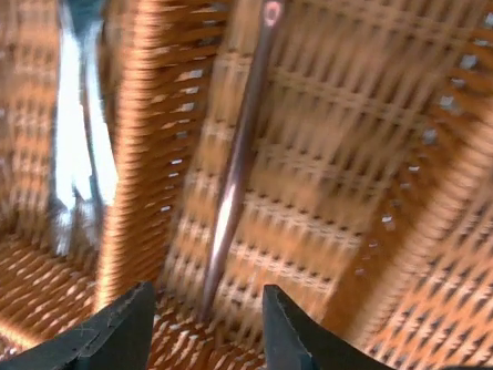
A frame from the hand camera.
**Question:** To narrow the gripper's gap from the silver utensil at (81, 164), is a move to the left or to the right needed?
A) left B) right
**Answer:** A) left

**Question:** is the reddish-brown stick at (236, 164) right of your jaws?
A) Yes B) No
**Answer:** A) Yes

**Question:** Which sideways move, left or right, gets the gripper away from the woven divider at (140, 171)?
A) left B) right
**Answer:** B) right

